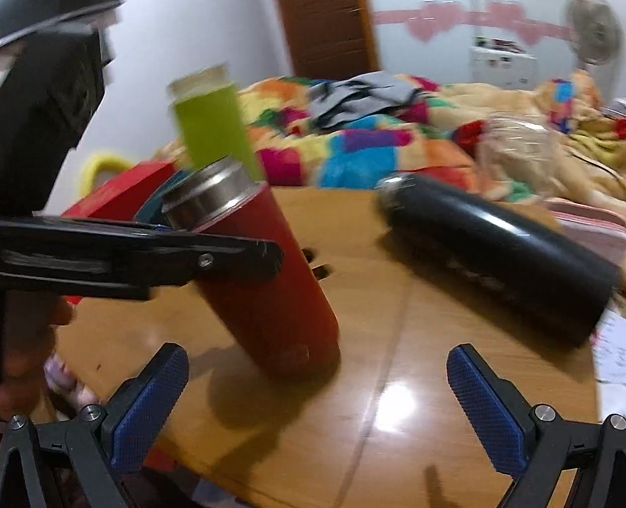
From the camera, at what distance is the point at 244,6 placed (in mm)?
1898

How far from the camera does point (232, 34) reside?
1.87 meters

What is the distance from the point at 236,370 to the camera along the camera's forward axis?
0.20 meters

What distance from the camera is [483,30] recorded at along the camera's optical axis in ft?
4.47

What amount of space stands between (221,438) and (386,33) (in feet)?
7.44

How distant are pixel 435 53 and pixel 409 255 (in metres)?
2.05

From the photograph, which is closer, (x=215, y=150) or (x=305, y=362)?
(x=305, y=362)

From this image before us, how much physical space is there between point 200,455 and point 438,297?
203mm

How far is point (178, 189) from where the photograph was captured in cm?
13.0

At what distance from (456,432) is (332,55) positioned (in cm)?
292.7

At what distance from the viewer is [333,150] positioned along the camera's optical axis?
0.57 meters

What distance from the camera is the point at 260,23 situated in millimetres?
2139

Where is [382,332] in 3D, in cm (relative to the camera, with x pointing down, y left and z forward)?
(5.5, -4.9, 20.7)

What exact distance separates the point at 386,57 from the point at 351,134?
170.2 centimetres

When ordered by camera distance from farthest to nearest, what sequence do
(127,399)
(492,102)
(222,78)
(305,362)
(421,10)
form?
1. (421,10)
2. (492,102)
3. (222,78)
4. (305,362)
5. (127,399)

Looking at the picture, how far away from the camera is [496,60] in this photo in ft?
3.83

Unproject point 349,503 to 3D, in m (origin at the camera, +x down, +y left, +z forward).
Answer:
(0.132, -0.019, 0.123)

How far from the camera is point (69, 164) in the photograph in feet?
3.32

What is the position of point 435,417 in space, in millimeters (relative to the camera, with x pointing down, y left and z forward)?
(96, -72, 152)

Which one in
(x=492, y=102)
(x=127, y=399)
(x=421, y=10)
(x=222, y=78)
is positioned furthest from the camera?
(x=421, y=10)

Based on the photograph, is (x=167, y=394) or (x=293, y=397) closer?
(x=167, y=394)

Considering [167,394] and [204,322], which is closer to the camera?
[167,394]

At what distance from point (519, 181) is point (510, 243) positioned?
426mm
